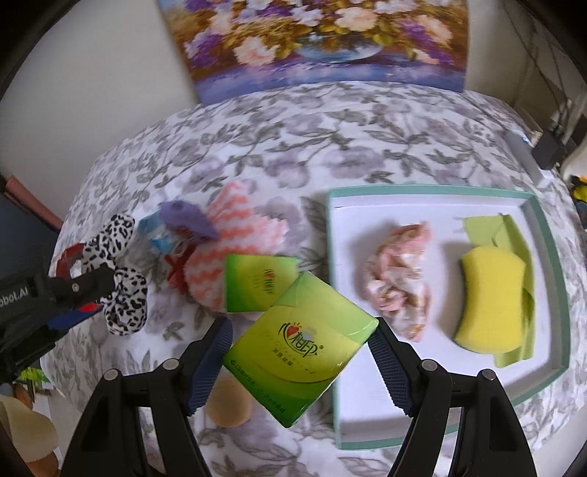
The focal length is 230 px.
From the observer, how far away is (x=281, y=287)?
18.6 centimetres

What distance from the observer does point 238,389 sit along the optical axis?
17.5 cm

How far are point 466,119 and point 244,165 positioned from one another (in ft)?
1.310

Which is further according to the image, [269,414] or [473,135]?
[473,135]

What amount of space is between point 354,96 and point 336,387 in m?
0.424

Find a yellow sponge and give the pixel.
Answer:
(492, 297)

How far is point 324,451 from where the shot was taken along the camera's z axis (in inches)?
5.83

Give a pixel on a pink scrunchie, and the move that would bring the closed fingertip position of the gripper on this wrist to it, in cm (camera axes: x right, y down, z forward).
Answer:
(400, 279), offset (7.8, -2.1, 3.1)

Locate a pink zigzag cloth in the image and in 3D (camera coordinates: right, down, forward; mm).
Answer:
(242, 226), at (-51, -29, 205)

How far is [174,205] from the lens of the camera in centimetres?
17.4

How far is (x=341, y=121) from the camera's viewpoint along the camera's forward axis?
0.287 metres

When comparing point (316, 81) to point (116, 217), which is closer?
point (116, 217)

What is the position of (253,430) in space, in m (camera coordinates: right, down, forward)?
(-0.042, 0.163, 0.166)

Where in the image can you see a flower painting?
[323,44]

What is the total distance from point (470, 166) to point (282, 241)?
0.282 m

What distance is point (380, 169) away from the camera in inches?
9.71

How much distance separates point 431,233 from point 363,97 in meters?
0.280

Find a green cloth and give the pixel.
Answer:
[514, 234]

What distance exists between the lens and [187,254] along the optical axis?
21.5 centimetres

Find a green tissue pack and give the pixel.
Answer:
(301,352)

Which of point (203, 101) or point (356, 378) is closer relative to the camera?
point (356, 378)

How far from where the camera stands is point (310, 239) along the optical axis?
229 millimetres

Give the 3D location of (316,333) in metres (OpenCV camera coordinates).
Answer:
(0.008, 0.033, 0.094)
